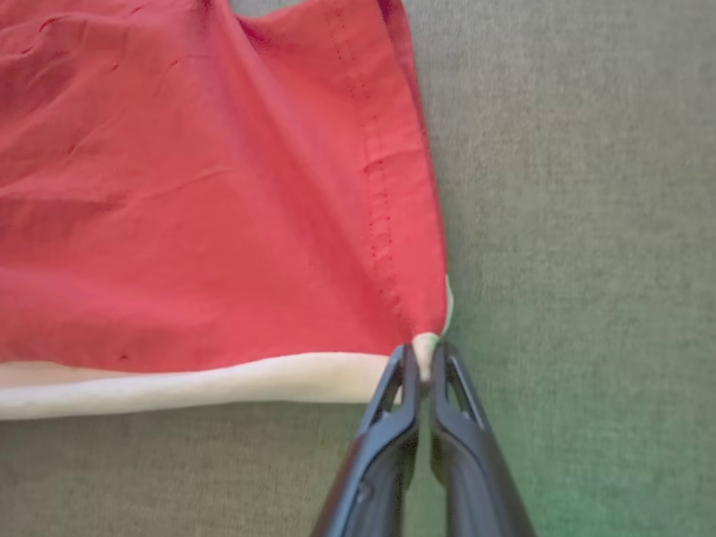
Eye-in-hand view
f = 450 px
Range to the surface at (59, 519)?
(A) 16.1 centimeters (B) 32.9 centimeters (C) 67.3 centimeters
(A)
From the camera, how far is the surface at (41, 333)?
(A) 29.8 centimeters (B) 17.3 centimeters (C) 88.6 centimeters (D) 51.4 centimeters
(B)
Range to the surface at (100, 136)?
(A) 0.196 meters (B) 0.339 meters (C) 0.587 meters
(A)
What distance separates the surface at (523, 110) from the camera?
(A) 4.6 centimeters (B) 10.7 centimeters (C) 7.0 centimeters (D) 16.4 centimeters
(D)
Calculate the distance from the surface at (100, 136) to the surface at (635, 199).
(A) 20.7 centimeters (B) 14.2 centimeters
(A)
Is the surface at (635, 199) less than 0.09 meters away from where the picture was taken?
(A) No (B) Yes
(A)
